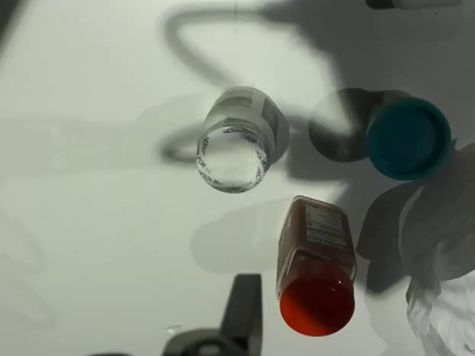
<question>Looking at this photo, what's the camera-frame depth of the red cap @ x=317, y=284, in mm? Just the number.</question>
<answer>301</answer>
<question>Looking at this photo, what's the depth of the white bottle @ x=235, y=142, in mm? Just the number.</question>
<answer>304</answer>
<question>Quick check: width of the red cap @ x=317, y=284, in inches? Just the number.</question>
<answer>1.6</answer>
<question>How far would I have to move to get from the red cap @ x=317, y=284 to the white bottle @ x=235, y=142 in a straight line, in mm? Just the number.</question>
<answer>88</answer>
